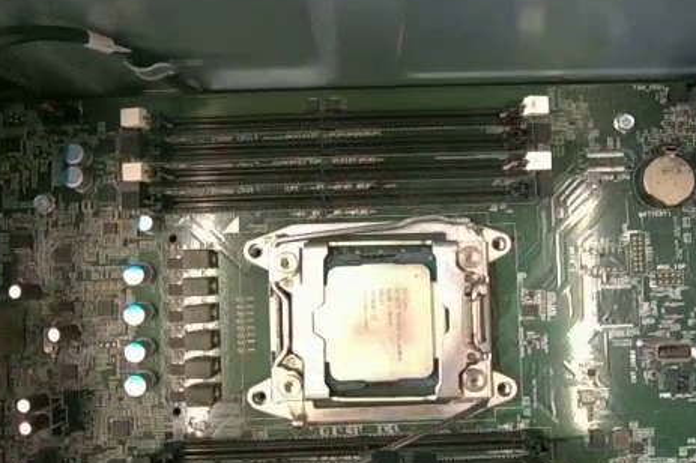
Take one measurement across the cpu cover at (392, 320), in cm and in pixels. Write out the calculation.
Actual size ≈ 8.2 cm
Edges: (272, 324), (489, 317)
Size in the image = sqrt((489 - 272)^2 + (324 - 317)^2) = 217 px
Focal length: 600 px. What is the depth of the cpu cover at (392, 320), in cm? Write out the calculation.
Distance from the camera = focal length * actual size / size in the image = 600 * 8.2 / 217 = 22.7 cm
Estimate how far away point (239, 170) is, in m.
0.229
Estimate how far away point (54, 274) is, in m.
0.229
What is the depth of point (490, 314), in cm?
22.9
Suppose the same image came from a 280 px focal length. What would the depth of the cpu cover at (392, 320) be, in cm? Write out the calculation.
Distance from the camera = focal length * actual size / size in the image = 280 * 8.2 / 217 = 10.6 cm
